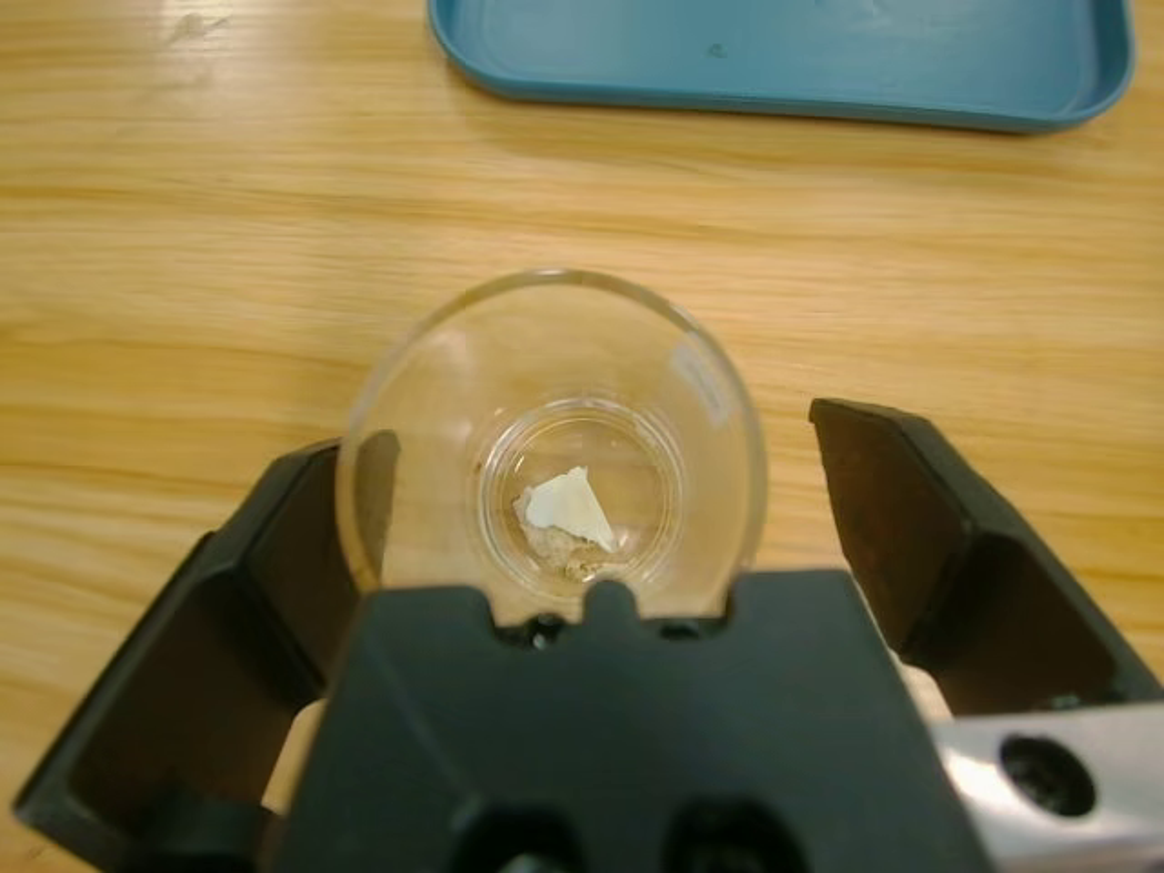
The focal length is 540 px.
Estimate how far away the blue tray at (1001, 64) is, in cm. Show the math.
True span ≈ 22.6 cm
Edge pixels: (459, 65), (1132, 65)
Span in the image = 1132 − 459 = 673 px
Depth = focal length × true span ÷ span in the image = 540 × 22.6 ÷ 673 = 18.1 cm
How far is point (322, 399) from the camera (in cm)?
17.8
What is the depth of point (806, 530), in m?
0.168
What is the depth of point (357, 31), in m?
0.193
